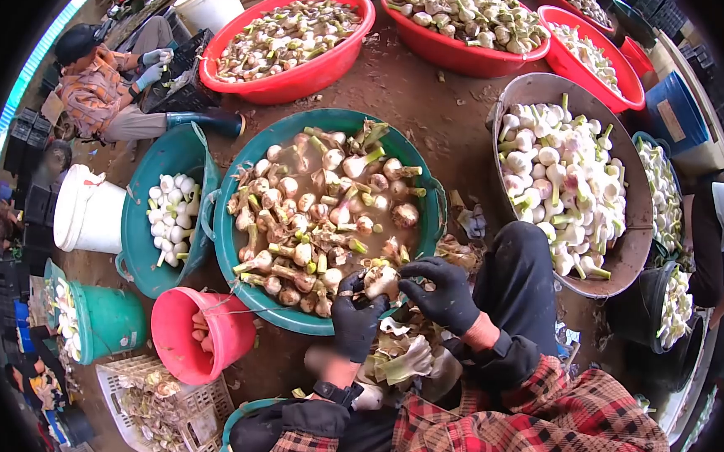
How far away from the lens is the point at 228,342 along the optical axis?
1.692 ft

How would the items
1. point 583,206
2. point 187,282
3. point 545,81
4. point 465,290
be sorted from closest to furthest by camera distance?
point 465,290 → point 583,206 → point 545,81 → point 187,282

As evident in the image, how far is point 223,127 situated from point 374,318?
2.655 feet

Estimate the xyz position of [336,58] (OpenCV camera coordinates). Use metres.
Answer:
(-0.081, -0.520, 0.667)

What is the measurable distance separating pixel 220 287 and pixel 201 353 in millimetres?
256

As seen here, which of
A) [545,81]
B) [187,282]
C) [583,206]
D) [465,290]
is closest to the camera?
[465,290]

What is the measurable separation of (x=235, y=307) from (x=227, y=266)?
4.46 inches

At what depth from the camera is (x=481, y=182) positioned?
0.725 metres

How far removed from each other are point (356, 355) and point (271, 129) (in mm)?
585

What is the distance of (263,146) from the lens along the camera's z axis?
0.638 m

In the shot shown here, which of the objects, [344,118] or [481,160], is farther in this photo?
[481,160]

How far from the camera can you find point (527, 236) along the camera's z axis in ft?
1.230

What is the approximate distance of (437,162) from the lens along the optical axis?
0.749 m

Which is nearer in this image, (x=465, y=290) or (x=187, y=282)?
(x=465, y=290)

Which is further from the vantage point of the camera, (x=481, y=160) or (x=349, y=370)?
(x=481, y=160)

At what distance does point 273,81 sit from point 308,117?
0.185 m

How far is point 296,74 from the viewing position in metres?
0.640

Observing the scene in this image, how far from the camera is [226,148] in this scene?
2.705 ft

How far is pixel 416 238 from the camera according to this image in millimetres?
571

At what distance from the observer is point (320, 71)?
687mm

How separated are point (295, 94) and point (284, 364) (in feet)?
2.870

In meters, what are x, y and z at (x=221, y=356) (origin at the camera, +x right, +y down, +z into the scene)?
(-0.329, 0.297, 0.471)

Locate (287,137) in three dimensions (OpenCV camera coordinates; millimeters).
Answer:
(-204, -244, 646)
